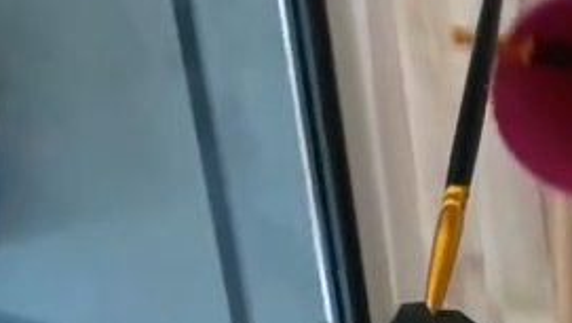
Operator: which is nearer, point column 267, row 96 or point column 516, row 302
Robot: point column 516, row 302
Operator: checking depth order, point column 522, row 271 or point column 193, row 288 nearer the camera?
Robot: point column 522, row 271
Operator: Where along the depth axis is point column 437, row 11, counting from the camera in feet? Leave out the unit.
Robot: 1.3
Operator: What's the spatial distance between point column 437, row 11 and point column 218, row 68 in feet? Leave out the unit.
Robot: 4.6
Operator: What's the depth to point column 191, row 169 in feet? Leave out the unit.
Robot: 6.3
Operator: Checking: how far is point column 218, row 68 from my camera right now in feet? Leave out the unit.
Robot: 5.8
